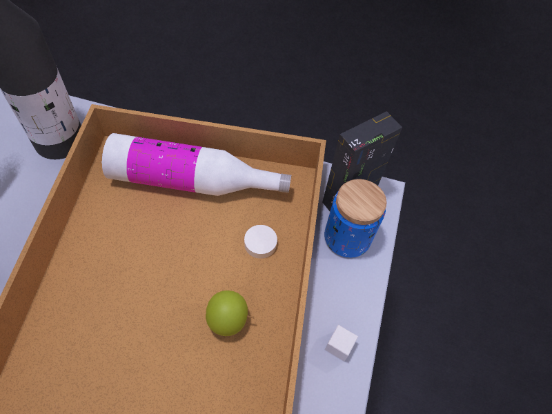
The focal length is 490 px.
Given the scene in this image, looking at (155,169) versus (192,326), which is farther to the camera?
(155,169)

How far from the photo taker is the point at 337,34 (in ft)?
6.67

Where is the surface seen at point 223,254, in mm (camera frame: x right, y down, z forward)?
(-83, 75, 777)

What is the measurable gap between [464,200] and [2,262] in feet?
4.49

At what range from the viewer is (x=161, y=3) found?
2.07m

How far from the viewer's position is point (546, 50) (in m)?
2.05

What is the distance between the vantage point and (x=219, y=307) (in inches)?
26.26

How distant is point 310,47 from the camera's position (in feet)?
6.50

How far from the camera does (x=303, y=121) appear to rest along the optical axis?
177.2 cm

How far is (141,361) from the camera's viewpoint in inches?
26.92

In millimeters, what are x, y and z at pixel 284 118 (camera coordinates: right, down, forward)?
(31, -320, 1774)

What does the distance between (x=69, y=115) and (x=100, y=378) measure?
16.58 inches

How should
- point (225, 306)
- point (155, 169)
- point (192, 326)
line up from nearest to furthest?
1. point (225, 306)
2. point (192, 326)
3. point (155, 169)

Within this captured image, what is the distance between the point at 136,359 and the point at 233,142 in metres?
0.38

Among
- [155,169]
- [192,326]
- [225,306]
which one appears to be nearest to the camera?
[225,306]

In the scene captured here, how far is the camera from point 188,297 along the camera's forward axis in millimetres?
736

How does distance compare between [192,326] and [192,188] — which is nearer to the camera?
[192,326]

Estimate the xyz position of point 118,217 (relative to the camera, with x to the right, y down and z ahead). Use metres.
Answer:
(-0.257, 0.017, 0.800)

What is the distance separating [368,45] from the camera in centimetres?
200.7

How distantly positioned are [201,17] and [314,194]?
1.54m

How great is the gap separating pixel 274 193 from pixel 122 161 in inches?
10.02

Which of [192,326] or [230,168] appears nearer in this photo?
[192,326]

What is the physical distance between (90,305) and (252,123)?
1.14 meters
